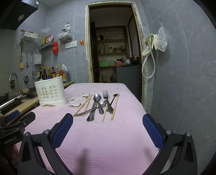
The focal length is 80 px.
> Depth reading at the knife near (92, 111)? (in centimeters)
about 28 centimetres
> Report the depth value at the white slotted utensil holder near (51, 93). (in centimeters)
about 32 centimetres
> how far away is the pink tablecloth near (108, 134) from the camera in this shot
(in centimeters)
about 17 centimetres
> Tell me the distance from the viewpoint to the point at (140, 51). (in centimeters)
about 100 centimetres
> How far is the point at (138, 58) from where the picture was taken? (in centimeters)
about 134 centimetres
> Camera distance of the point at (96, 83)? (in centimeters)
about 69 centimetres
